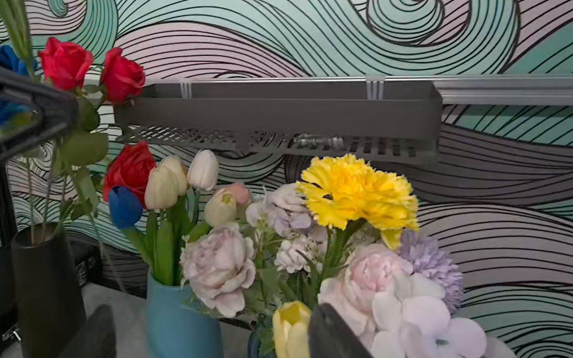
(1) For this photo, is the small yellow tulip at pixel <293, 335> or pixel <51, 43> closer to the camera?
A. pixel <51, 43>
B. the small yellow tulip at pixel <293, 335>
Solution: B
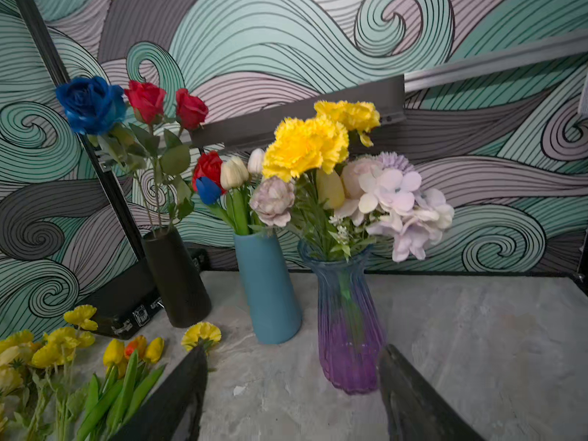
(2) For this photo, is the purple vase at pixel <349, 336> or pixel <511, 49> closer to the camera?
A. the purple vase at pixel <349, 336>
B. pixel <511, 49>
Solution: A
